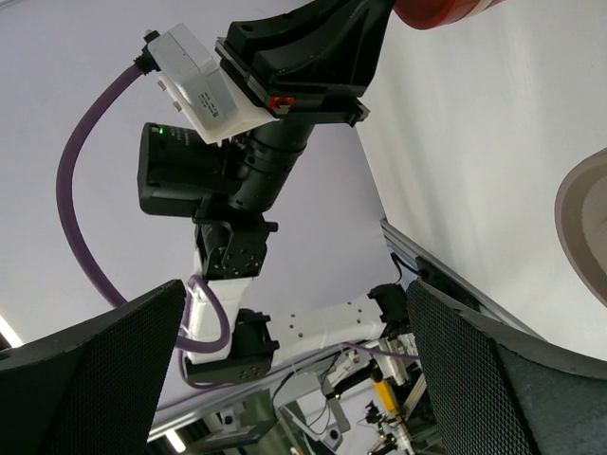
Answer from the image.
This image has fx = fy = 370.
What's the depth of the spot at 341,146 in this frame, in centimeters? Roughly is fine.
86
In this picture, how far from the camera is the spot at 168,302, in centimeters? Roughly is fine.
13
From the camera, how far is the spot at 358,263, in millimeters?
967
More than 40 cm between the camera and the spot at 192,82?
No.
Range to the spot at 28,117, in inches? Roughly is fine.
29
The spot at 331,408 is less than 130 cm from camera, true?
Yes.
